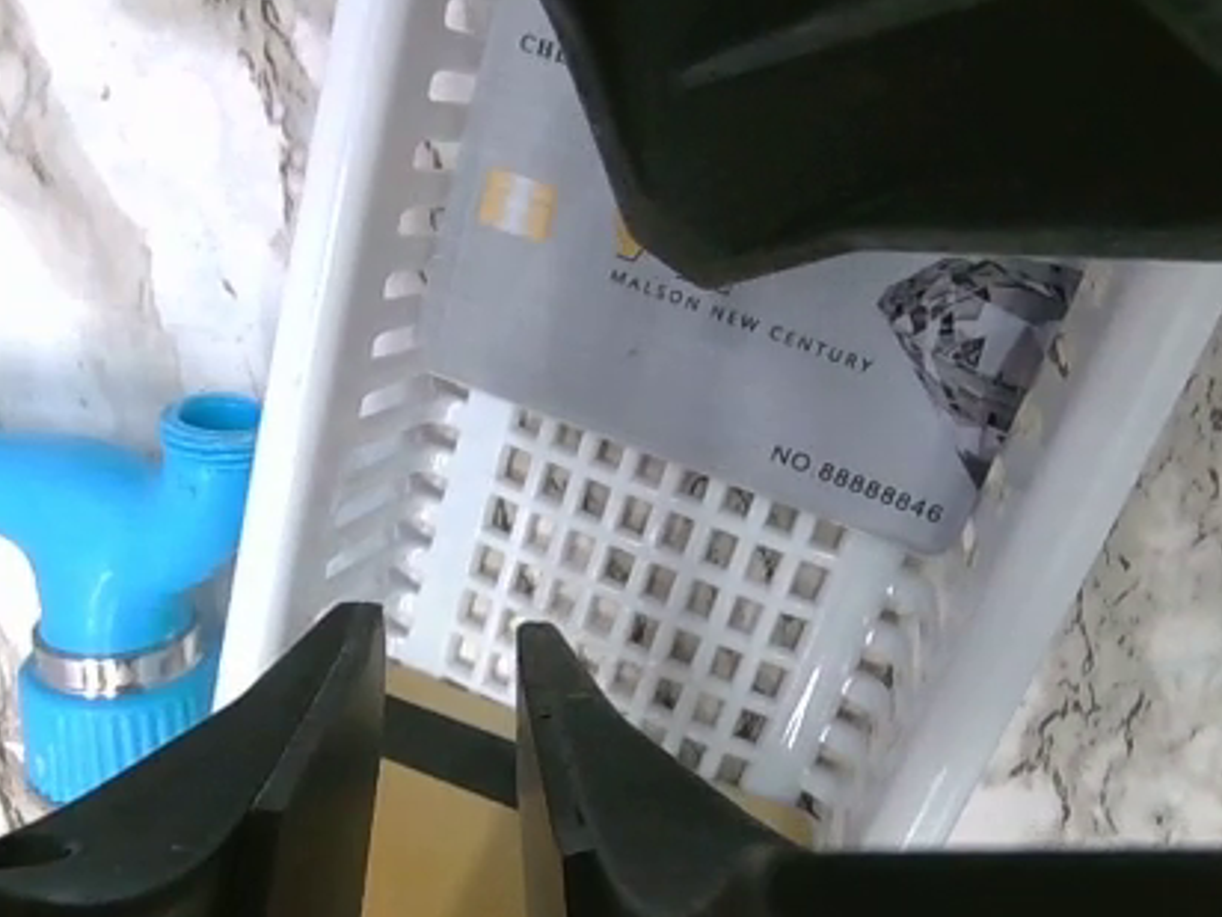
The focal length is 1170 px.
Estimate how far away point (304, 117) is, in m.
0.199
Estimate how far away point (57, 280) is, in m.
0.229
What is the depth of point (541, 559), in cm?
20.5
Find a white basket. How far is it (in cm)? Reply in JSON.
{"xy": [831, 672], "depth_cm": 19.2}
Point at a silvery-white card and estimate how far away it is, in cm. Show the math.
Pixel: (852, 387)
Opposite edges: (458, 171), (1002, 438)
Size in pixels = √((1002 - 458)² + (438 - 171)²) = 606 px
Real size ≈ 8.6 cm
Depth = focal length · real size / size in pixels = 1170 · 8.6 / 606 = 16.6 cm
